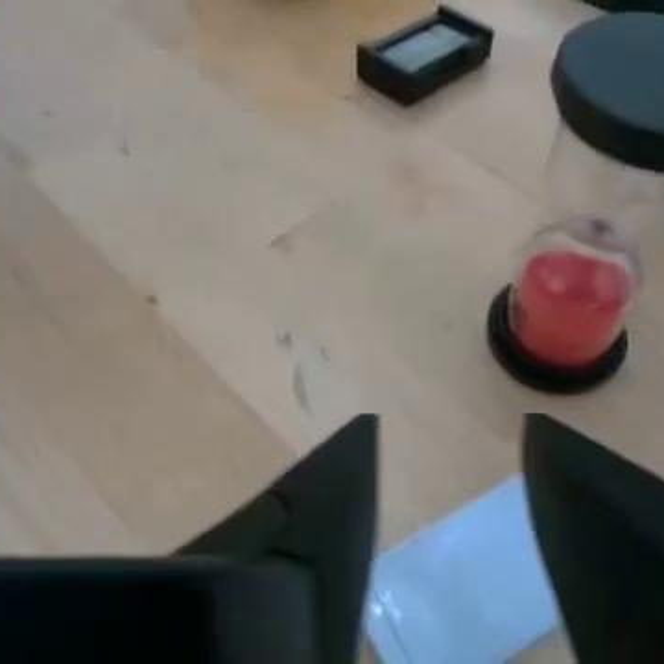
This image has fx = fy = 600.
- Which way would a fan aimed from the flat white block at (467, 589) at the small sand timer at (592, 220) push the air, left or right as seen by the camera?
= right
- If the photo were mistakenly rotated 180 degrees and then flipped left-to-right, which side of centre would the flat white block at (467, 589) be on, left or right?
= right
